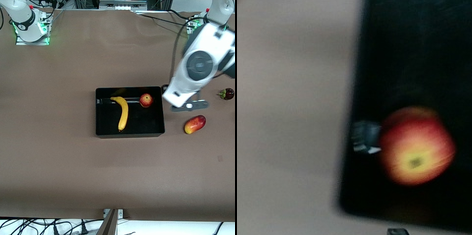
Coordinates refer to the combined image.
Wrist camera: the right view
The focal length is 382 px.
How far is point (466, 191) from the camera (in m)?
0.37
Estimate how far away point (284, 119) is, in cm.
42.4
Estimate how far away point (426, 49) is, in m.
0.37
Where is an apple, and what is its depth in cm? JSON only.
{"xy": [416, 144], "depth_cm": 34.2}
